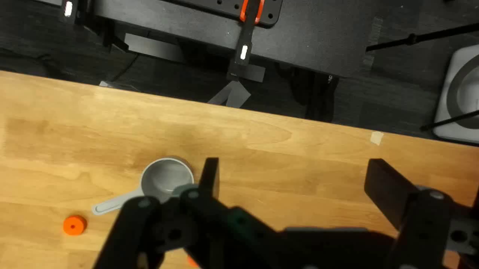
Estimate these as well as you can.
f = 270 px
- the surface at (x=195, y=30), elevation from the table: 69 mm
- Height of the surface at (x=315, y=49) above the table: 88 mm
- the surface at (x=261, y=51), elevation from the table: 86 mm
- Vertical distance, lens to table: 503 mm
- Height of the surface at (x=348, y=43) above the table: 90 mm
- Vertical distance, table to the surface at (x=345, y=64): 89 mm
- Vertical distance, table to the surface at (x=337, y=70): 88 mm
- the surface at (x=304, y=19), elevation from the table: 88 mm
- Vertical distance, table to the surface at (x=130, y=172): 0 mm
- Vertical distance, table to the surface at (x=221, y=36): 72 mm
